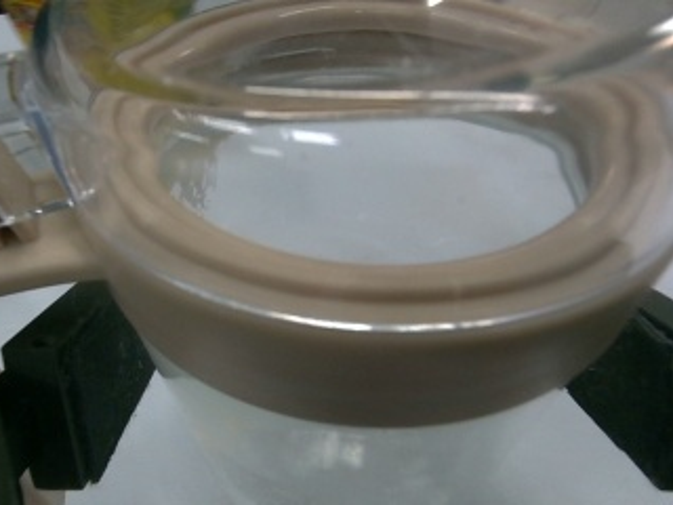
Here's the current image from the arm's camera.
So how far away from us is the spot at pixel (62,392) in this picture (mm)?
Around 60 millimeters.
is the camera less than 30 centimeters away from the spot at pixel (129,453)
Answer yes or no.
Yes.
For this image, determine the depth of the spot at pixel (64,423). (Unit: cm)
Roughly 6.1 centimeters.
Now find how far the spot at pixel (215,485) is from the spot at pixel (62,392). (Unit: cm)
9.5 centimeters or so.
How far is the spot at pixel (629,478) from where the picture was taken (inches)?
The spot at pixel (629,478) sits about 5.4 inches away.
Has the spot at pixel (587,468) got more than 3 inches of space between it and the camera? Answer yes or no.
Yes.
